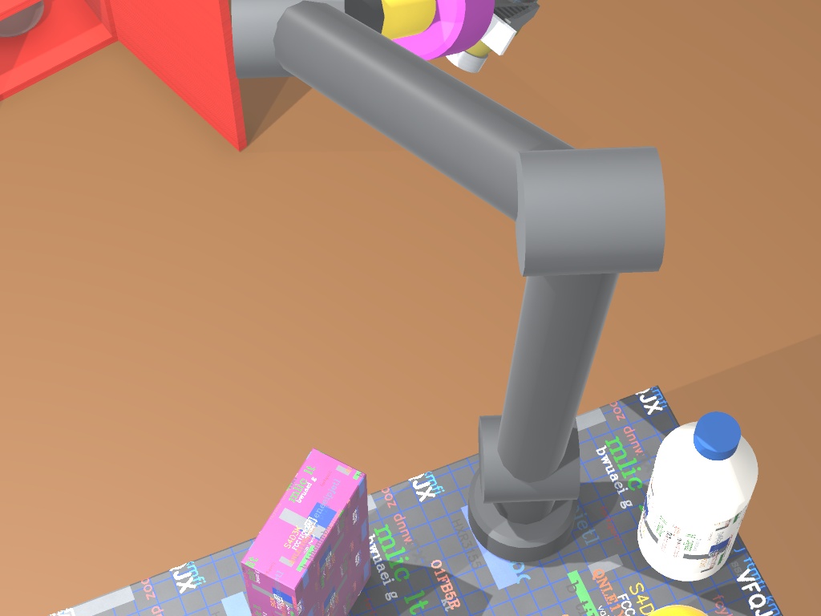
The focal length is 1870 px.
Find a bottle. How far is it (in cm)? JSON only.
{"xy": [697, 497], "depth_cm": 125.7}
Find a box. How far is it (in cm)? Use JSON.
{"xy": [312, 544], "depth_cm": 119.2}
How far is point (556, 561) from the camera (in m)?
1.37
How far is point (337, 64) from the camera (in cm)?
103.7
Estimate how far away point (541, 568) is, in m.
1.37
